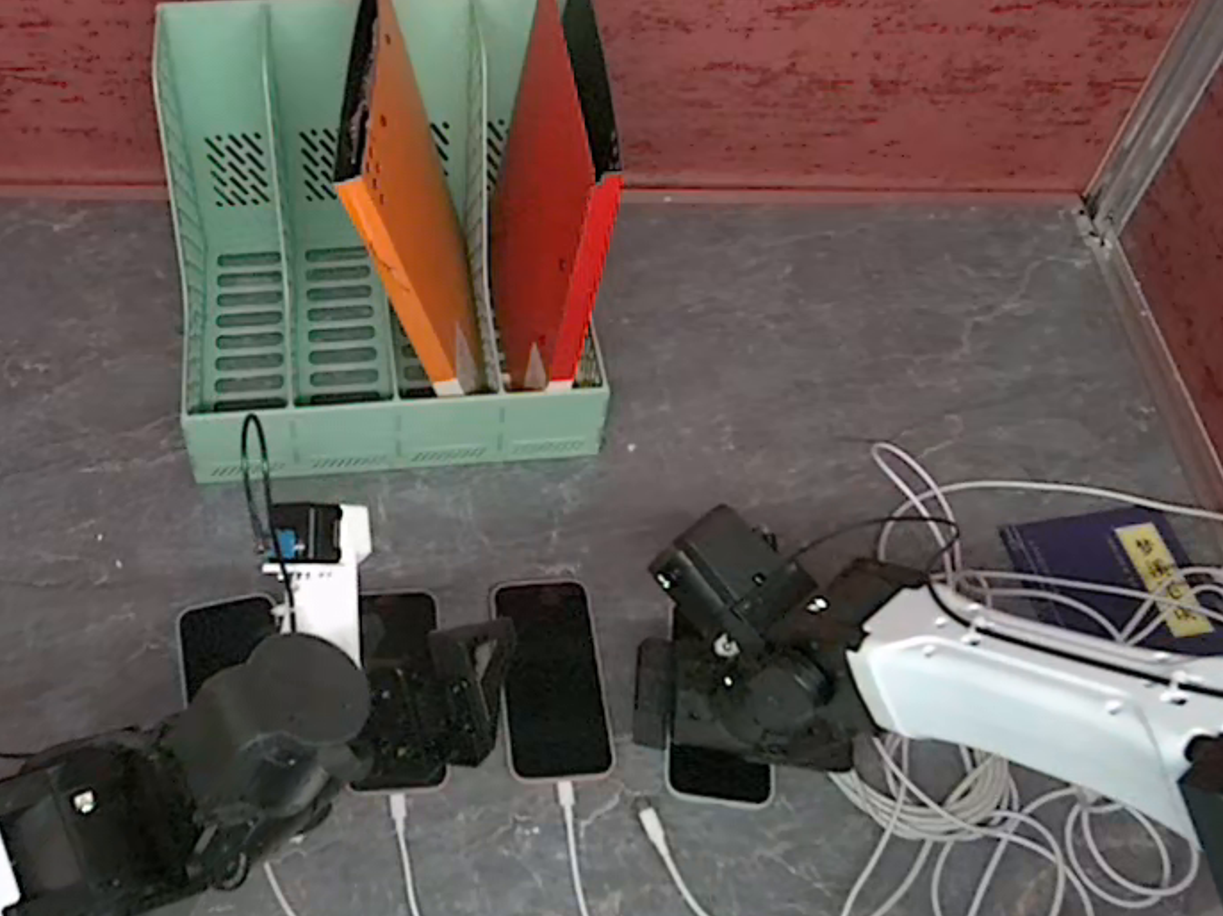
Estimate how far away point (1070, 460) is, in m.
1.06
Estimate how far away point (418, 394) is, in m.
0.98
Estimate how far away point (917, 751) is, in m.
0.89
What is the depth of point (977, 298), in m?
1.16
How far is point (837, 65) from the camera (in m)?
1.16
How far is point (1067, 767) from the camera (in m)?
0.55
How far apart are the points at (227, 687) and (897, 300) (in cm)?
81.7
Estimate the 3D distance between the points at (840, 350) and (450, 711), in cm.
61.0
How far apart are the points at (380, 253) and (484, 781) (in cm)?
36.6
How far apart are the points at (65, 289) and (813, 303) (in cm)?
67.5
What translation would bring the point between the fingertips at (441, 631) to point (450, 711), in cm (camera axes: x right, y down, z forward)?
0.4, 1.7, -9.6
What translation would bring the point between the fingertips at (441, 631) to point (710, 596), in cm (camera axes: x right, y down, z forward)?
15.4, -2.4, -1.3
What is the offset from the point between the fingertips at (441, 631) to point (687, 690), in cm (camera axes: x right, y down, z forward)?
15.6, 5.4, 6.7
